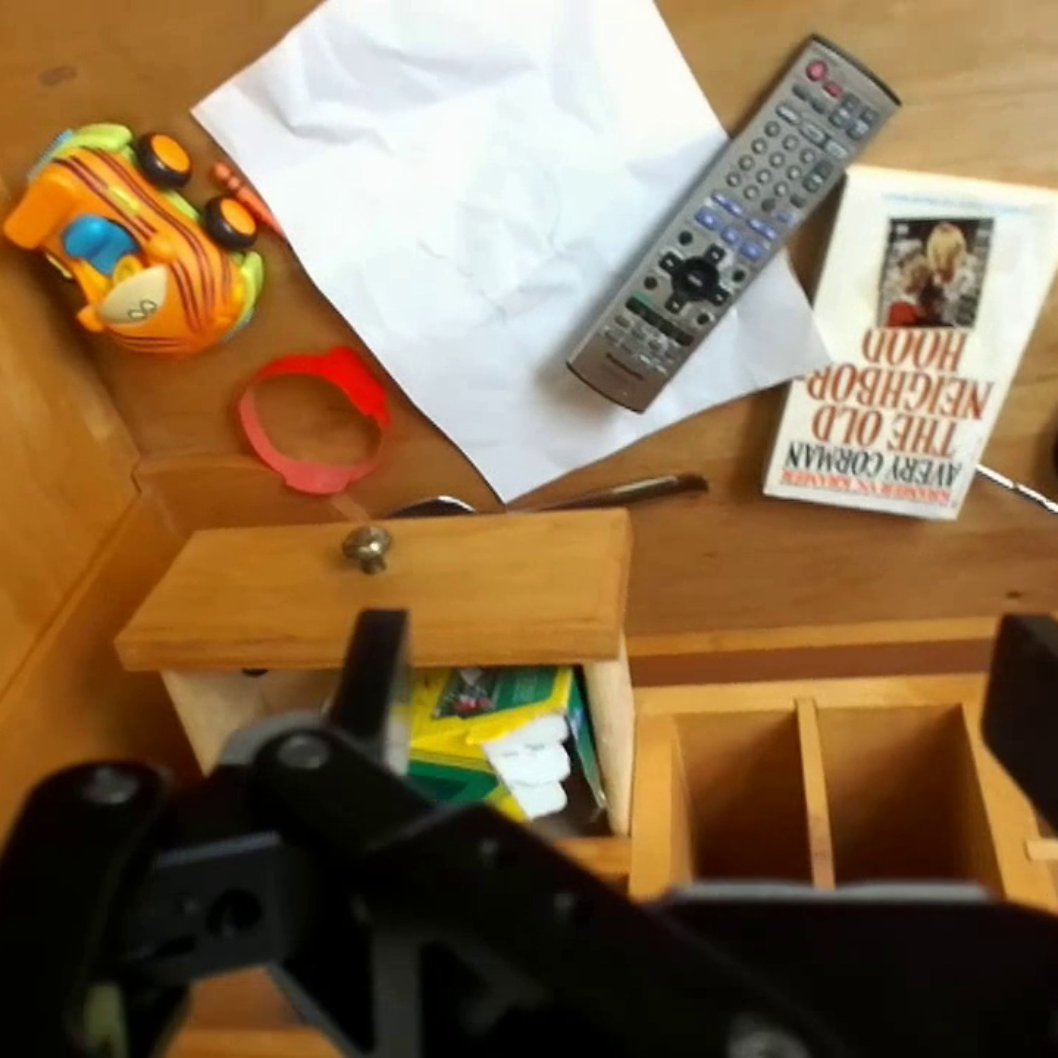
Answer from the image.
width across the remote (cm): 5.3
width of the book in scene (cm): 10.4
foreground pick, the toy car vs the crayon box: crayon box
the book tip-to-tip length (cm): 18.1
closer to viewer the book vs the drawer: drawer
